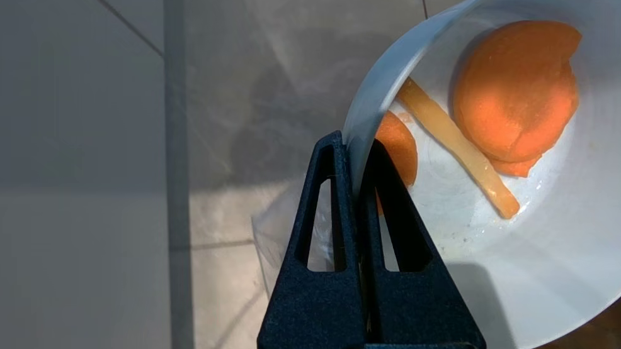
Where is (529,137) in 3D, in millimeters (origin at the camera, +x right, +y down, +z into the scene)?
(73, -12, 135)

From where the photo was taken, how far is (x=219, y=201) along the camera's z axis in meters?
0.586

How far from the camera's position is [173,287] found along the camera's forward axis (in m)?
0.575

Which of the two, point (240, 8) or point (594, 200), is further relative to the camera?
point (240, 8)

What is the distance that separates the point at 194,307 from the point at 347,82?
1.254 ft

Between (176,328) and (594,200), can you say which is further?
(176,328)

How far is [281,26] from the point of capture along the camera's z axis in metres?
0.614

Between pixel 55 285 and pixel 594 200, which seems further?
pixel 55 285

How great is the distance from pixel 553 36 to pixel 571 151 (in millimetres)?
51

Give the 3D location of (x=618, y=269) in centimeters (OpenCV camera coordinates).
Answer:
(10.0, 3.1, 13.2)

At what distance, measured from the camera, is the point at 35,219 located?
0.965ft

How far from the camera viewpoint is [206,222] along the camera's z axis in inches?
23.01

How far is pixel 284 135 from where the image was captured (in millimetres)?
588

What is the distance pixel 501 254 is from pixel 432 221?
3.0 centimetres

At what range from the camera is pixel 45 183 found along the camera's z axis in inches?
12.03

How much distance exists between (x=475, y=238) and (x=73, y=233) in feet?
1.018

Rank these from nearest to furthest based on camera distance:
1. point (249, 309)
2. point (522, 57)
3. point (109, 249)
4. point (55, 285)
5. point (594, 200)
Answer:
point (522, 57) → point (594, 200) → point (55, 285) → point (109, 249) → point (249, 309)

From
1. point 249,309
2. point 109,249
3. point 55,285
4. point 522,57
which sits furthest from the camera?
point 249,309

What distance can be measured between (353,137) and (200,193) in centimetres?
50.8

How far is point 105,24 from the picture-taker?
0.400 metres

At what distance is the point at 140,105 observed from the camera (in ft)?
1.501

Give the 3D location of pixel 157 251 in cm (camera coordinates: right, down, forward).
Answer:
(-17.5, 8.9, 47.4)

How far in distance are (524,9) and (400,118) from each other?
1.97 inches
